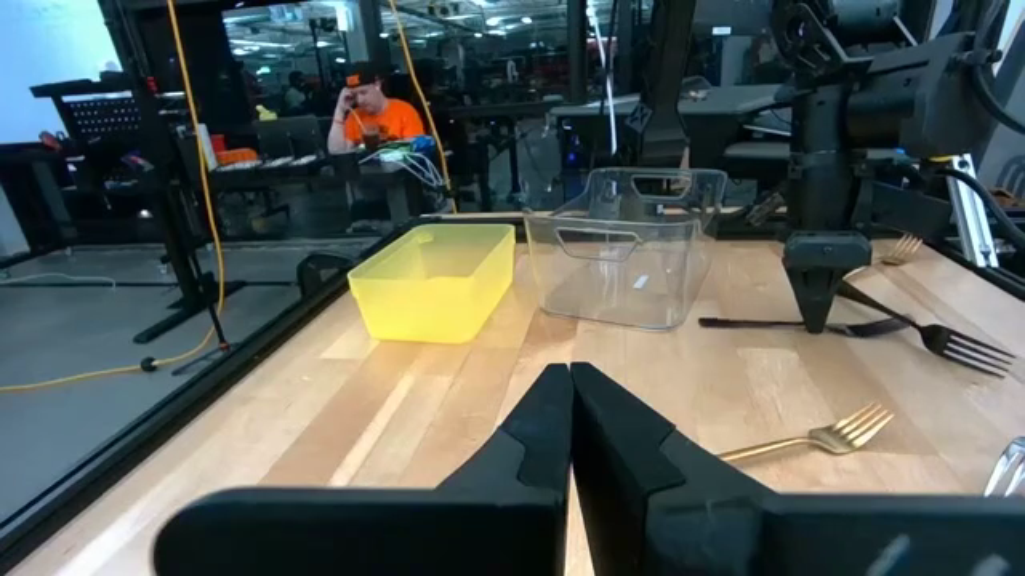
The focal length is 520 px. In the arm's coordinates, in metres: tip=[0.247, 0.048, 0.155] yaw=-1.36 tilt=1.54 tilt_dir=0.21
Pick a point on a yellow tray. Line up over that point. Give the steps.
Yellow tray: pixel (428, 285)
Going straight down, the gripper lands: below the image
Gap right in the image: about -0.097 m
Gap up in the image: about 0.342 m
Image right, in the arm's axes = (cos(yaw), sin(yaw)) = (cos(-1.36), sin(-1.36)) = (0.209, -0.978)
Image up, in the arm's axes = (-sin(yaw), cos(yaw)) = (0.978, 0.209)
Move = gap right * image right + gap up * image up = -0.097 * (0.209, -0.978) + 0.342 * (0.978, 0.209) = (0.314, 0.166) m
Target = tip + move = (0.247, 0.048) + (0.314, 0.166) = (0.561, 0.214) m
Length of the move = sqrt(0.314^2 + 0.166^2) = 0.355 m
Lined up before moving (within 0.02 m)? 0.355 >= 0.02, so no
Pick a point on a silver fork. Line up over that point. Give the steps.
Silver fork: pixel (998, 477)
Going straight down, the gripper lands: below the image
Gap right in the image: about 0.241 m
Gap up in the image: about 0.127 m
Image right, in the arm's axes = (cos(yaw), sin(yaw)) = (cos(-1.36), sin(-1.36)) = (0.209, -0.978)
Image up, in the arm's axes = (-sin(yaw), cos(yaw)) = (0.978, 0.209)
Move = gap right * image right + gap up * image up = 0.241 * (0.209, -0.978) + 0.127 * (0.978, 0.209) = (0.175, -0.209) m
Target = tip + move = (0.247, 0.048) + (0.175, -0.209) = (0.422, -0.161) m
Length of the move = sqrt(0.175^2 + (-0.209)^2) = 0.273 m
Lined up before moving (within 0.02 m)? 0.273 >= 0.02, so no
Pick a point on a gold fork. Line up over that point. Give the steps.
Gold fork: pixel (841, 437)
Going straight down, the gripper lands: below the image
Gap right in the image: about 0.190 m
Gap up in the image: about 0.181 m
Image right, in the arm's axes = (cos(yaw), sin(yaw)) = (cos(-1.36), sin(-1.36)) = (0.209, -0.978)
Image up, in the arm's axes = (-sin(yaw), cos(yaw)) = (0.978, 0.209)
Move = gap right * image right + gap up * image up = 0.190 * (0.209, -0.978) + 0.181 * (0.978, 0.209) = (0.217, -0.148) m
Target = tip + move = (0.247, 0.048) + (0.217, -0.148) = (0.464, -0.100) m
Length of the move = sqrt(0.217^2 + (-0.148)^2) = 0.263 m
Lined up before moving (within 0.02 m)? 0.263 >= 0.02, so no
